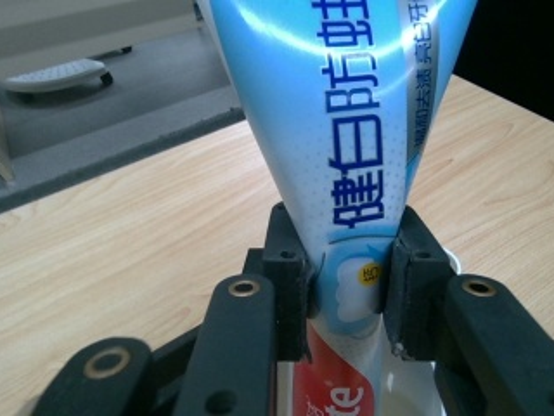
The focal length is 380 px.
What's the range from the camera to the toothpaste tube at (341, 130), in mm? About 70 mm
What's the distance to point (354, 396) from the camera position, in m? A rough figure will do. About 0.09 m
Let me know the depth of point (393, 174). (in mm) About 74 mm
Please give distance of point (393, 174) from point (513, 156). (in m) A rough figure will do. About 0.35 m
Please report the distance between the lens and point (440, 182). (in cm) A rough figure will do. About 33 cm
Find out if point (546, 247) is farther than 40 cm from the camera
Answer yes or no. No
